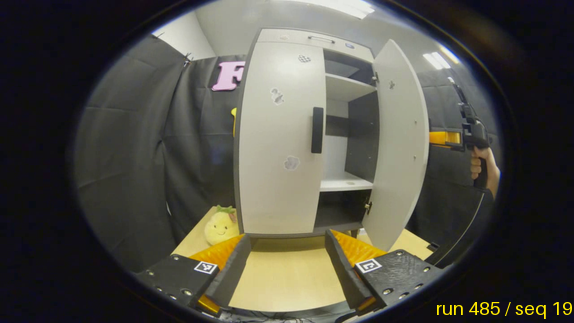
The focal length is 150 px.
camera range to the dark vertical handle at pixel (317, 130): 389 mm
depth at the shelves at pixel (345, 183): 526 mm
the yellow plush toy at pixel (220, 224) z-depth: 494 mm
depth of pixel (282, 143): 425 mm
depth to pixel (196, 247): 432 mm
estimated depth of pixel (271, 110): 404 mm
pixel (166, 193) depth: 759 mm
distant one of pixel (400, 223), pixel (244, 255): Pixel (400, 223)
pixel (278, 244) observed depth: 573 mm
